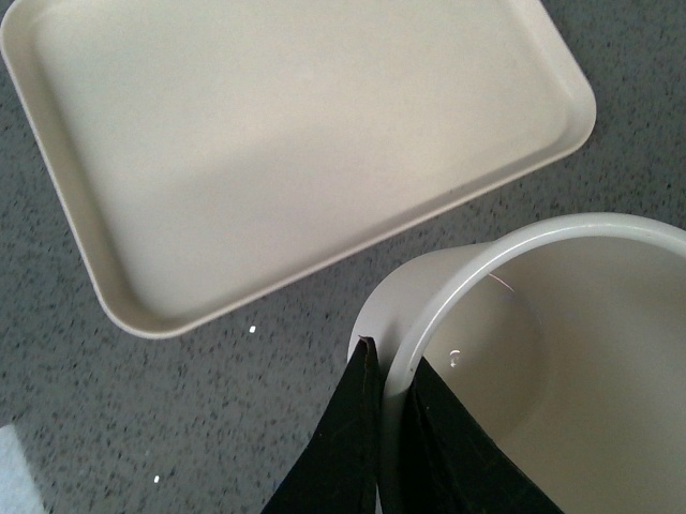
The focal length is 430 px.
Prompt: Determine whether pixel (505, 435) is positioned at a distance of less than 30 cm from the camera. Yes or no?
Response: yes

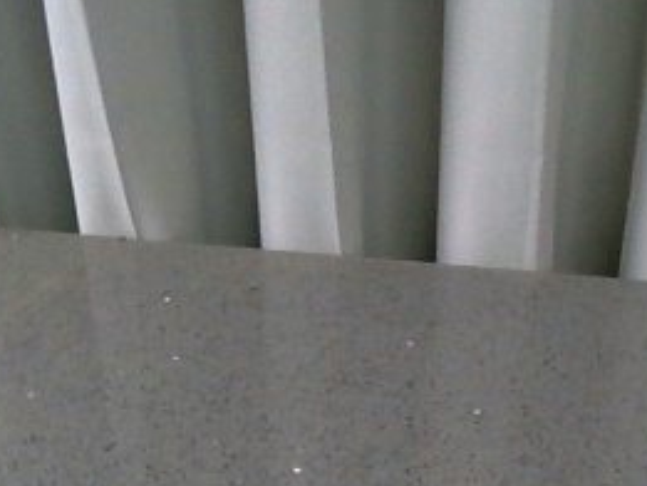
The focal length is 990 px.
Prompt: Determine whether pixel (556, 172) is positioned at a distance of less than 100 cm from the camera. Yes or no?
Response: yes

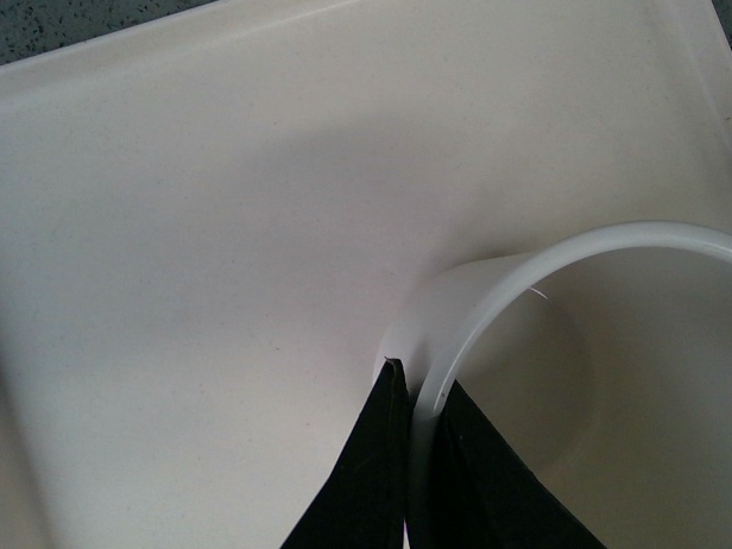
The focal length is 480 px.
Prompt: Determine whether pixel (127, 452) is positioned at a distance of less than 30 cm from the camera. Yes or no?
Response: yes

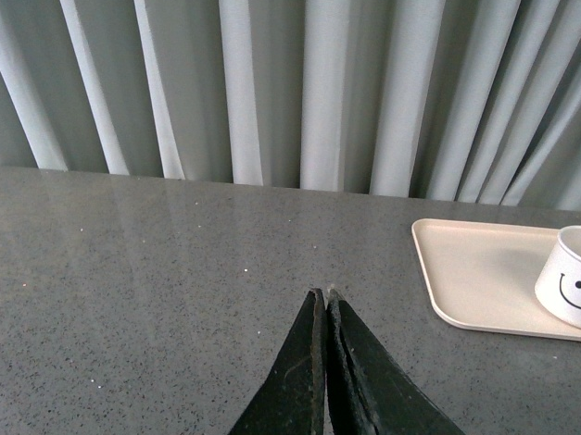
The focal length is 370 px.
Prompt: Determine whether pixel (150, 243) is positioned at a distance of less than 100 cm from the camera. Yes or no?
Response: yes

